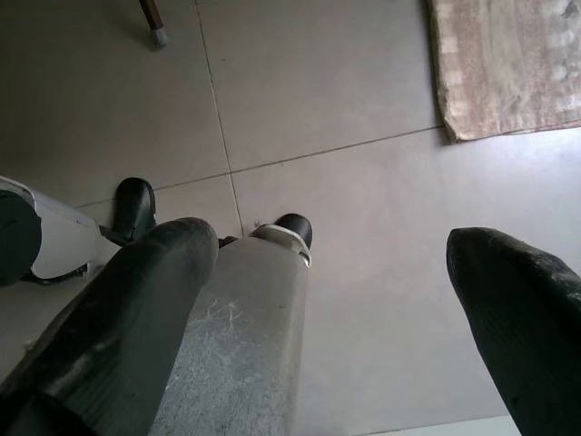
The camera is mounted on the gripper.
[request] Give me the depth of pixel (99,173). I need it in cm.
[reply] 64.3
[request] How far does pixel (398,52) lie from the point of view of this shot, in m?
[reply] 0.607
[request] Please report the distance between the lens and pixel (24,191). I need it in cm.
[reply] 32.5
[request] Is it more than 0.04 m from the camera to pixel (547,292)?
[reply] Yep
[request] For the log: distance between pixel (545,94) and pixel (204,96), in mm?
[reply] 561
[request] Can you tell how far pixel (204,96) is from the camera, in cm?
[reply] 62.3
